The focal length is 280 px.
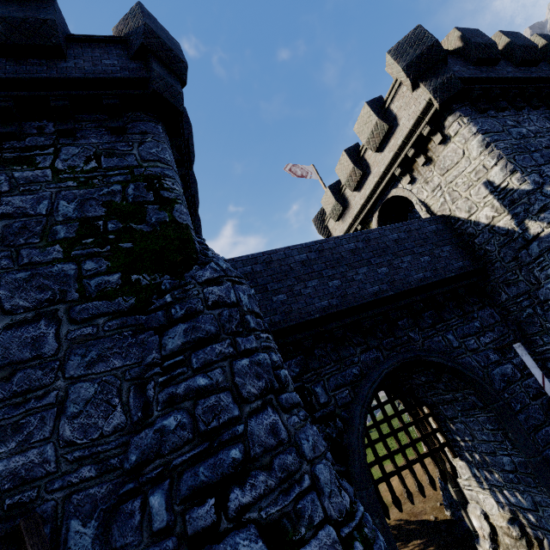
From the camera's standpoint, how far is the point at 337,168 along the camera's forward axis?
1548 cm

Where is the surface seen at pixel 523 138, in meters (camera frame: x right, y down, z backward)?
(8.59, -4.70, -9.49)

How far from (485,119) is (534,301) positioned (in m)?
6.48

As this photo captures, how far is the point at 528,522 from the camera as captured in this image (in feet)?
26.7

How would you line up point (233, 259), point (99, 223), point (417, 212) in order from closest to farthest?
point (99, 223), point (233, 259), point (417, 212)

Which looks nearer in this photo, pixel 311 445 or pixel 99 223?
pixel 311 445

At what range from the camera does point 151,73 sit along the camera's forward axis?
6.59 meters

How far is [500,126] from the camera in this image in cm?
962

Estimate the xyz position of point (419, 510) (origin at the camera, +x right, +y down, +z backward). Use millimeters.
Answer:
(7450, 12092, -14148)

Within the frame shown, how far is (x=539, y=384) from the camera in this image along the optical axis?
871cm

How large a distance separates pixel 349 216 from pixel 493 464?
487 inches

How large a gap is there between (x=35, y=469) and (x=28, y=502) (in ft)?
1.03

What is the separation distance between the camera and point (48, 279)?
14.5 ft

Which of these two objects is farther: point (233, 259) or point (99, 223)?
point (233, 259)

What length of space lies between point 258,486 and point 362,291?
21.2ft

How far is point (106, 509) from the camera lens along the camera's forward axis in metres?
3.24

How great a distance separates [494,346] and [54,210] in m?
12.5

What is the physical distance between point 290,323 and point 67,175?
6.05 m

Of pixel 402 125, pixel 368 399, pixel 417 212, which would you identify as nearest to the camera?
pixel 368 399

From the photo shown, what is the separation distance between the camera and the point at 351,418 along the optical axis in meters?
7.16

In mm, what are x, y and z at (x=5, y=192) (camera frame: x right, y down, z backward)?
(-4937, -1520, -5039)

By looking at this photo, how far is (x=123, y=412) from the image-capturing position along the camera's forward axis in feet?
12.2
